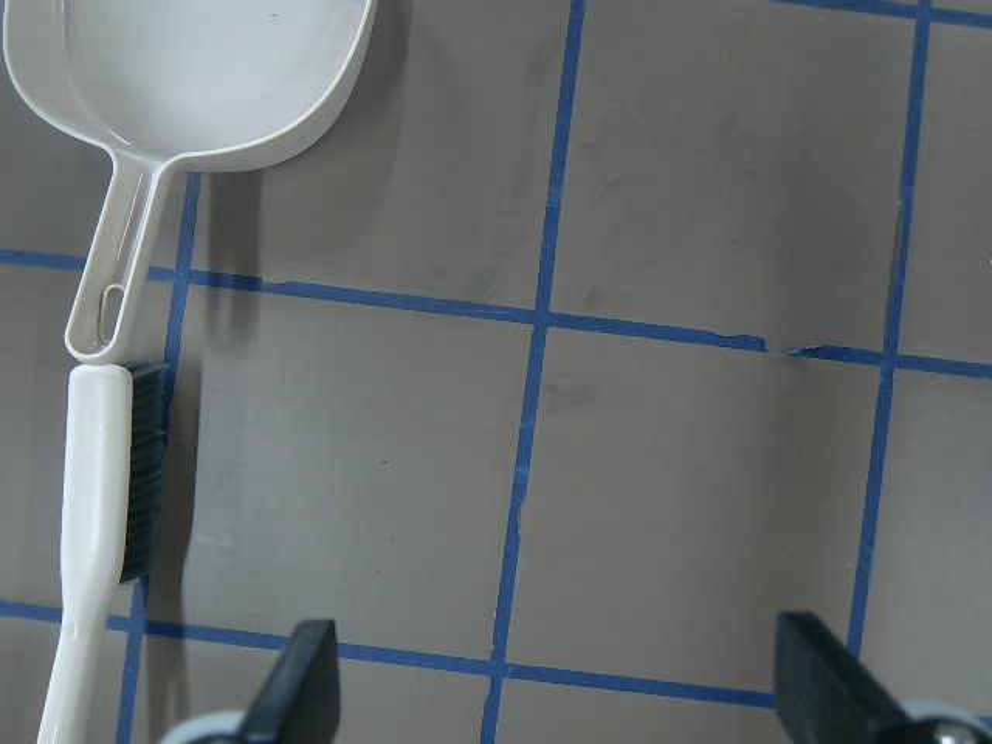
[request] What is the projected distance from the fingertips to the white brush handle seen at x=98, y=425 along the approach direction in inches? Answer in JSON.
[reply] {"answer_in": 10.8}
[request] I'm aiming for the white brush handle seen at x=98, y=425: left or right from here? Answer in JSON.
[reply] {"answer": "left"}
